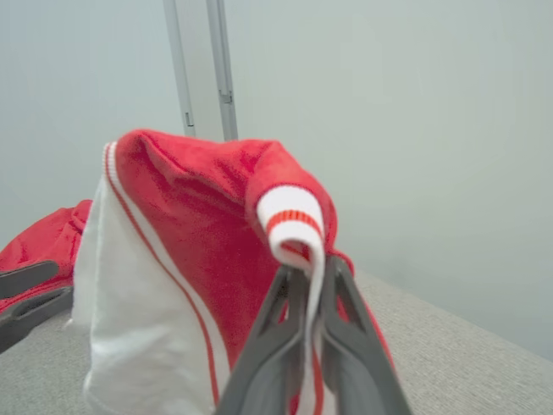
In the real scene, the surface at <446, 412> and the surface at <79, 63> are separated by 95.1 centimetres, point to point.
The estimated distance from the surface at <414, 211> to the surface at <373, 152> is 13.8 centimetres.
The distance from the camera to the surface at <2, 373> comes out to 38.5 centimetres.
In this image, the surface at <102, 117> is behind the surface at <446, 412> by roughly 68.6 centimetres.
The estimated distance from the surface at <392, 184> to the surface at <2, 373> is 64.9 centimetres.
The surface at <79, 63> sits 92.8 centimetres from the camera.
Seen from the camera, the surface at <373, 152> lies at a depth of 80.2 centimetres.
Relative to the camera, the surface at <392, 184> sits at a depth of 78.3 centimetres.
